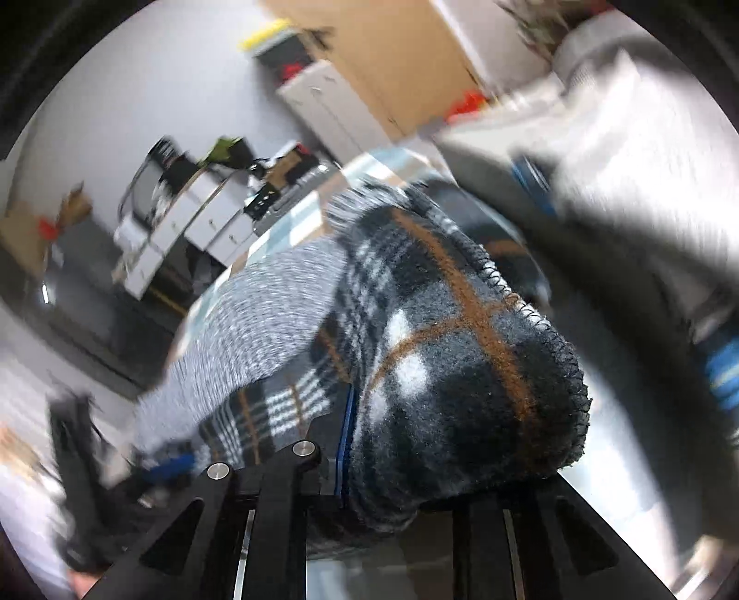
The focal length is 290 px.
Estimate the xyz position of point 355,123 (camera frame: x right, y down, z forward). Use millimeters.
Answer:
(-90, -837, 1013)

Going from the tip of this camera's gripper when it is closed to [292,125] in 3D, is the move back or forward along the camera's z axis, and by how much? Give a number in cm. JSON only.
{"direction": "forward", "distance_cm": 109.7}

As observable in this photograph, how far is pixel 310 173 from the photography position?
3.334 feet

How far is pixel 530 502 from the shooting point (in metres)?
0.057

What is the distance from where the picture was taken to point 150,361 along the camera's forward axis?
151.6cm

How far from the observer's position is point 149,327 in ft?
4.422

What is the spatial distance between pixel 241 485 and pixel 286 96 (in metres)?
1.292

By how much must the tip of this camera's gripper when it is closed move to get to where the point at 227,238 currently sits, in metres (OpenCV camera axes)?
(-0.740, -0.430, 1.103)

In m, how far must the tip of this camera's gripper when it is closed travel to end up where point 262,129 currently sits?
1.617

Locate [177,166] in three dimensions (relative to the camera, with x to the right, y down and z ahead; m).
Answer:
(-0.930, -0.706, 0.945)

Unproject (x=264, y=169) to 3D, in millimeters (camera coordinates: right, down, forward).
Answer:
(-538, -716, 1158)

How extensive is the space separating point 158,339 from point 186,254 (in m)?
0.580

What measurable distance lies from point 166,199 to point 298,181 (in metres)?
0.729

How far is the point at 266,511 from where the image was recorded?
0.171ft

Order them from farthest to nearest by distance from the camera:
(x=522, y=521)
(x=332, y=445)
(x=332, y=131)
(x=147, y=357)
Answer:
(x=147, y=357) → (x=332, y=131) → (x=332, y=445) → (x=522, y=521)

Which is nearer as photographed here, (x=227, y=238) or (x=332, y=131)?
(x=332, y=131)

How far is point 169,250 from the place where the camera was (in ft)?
3.824

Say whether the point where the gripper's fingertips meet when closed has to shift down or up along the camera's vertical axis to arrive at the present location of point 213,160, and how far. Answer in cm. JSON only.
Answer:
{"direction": "up", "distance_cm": 79.0}

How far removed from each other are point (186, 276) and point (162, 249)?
18.09 inches

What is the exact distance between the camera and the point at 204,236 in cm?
118.1

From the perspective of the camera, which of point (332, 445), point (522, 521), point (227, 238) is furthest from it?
point (227, 238)

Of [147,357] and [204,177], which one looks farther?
[147,357]

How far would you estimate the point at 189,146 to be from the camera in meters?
1.113

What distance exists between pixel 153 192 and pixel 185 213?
0.286 meters

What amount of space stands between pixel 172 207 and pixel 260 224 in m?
0.503

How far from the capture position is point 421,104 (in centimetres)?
132.1
